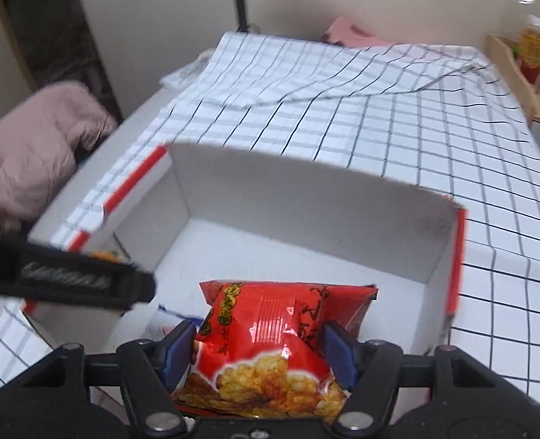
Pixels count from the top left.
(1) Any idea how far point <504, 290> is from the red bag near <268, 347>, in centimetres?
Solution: ~28.9 centimetres
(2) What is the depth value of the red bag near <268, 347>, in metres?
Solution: ~0.115 metres
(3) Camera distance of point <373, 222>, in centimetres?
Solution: ~26.9 centimetres
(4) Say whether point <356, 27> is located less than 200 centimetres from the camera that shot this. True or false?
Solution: true
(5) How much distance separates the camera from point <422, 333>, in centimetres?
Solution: ~22.6 centimetres
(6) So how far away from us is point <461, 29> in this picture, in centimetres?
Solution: ~65.1 centimetres
